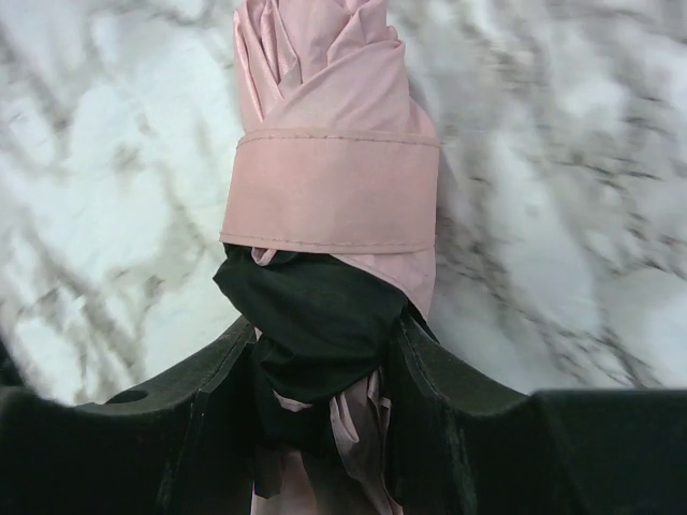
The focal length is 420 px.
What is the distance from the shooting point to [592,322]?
147 millimetres

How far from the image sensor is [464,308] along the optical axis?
16.0cm

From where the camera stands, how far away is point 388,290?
10.9 centimetres

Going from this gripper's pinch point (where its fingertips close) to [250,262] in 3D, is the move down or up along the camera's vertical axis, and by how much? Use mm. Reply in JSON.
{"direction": "up", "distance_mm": 19}

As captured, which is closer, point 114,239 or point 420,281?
point 420,281

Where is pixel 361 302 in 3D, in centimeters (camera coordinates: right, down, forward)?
(0.4, 1.0, 10.5)

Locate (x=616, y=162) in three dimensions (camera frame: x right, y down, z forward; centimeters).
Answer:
(8.7, -3.1, 13.4)

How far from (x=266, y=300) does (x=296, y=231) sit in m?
0.019

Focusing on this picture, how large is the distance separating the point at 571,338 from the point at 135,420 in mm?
148

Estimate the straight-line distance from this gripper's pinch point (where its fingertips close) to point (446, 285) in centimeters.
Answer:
4.6

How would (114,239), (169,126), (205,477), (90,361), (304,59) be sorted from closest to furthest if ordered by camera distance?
(205,477) < (304,59) < (169,126) < (114,239) < (90,361)

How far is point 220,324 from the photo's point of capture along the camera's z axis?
196 millimetres

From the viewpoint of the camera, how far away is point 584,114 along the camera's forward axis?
0.439 feet

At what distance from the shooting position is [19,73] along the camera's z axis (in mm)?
199

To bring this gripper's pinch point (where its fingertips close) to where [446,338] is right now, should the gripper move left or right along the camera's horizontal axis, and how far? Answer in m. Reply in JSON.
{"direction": "right", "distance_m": 0.045}

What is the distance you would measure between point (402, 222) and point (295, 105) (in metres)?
0.039

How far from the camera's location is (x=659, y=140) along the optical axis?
129 millimetres

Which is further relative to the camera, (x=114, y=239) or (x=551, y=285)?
(x=114, y=239)

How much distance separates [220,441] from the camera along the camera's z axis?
0.074 m

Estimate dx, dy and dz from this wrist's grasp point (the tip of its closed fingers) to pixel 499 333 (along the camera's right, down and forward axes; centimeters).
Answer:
(6.4, 0.8, 0.9)

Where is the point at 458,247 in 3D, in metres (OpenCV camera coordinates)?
(0.041, -0.005, 0.156)

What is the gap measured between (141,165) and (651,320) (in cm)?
21.2

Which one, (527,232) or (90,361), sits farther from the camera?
(90,361)

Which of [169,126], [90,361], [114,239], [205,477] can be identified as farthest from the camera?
[90,361]

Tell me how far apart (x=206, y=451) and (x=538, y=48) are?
14.5 cm

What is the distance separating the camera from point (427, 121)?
0.111m

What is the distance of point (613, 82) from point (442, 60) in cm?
5.3
